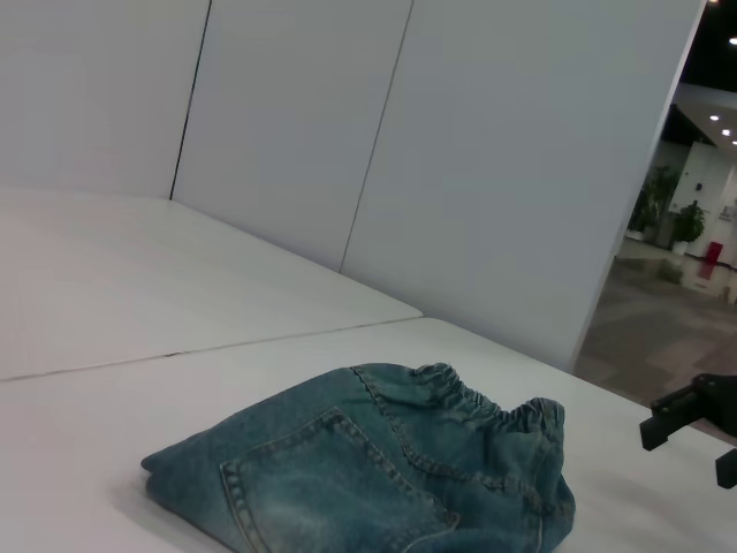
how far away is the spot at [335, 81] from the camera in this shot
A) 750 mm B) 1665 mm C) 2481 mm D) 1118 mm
D) 1118 mm
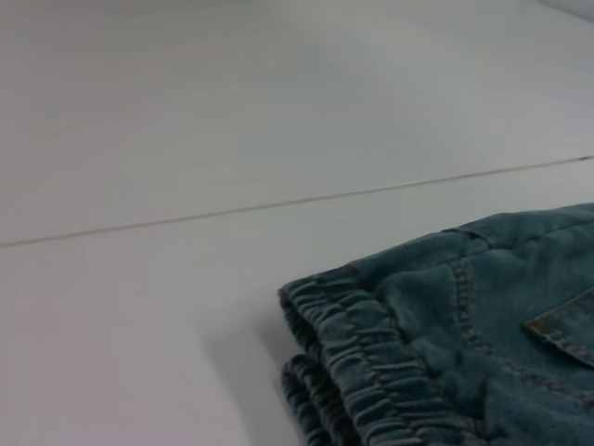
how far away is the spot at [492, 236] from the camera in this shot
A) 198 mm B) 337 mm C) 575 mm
B) 337 mm
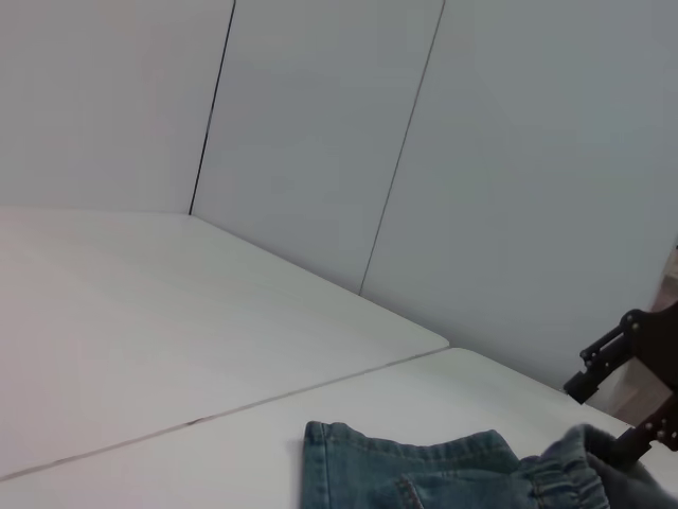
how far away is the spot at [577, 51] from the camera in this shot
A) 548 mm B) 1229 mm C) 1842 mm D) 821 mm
D) 821 mm
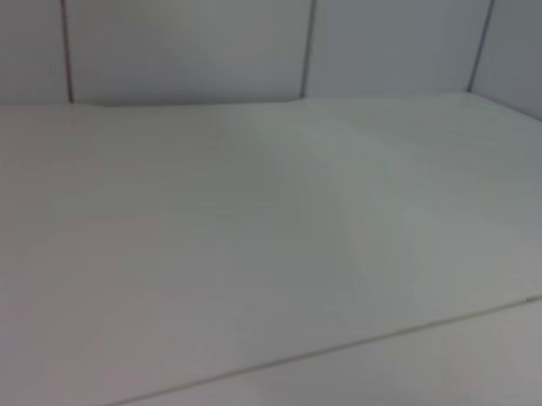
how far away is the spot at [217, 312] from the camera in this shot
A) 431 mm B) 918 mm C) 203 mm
A) 431 mm
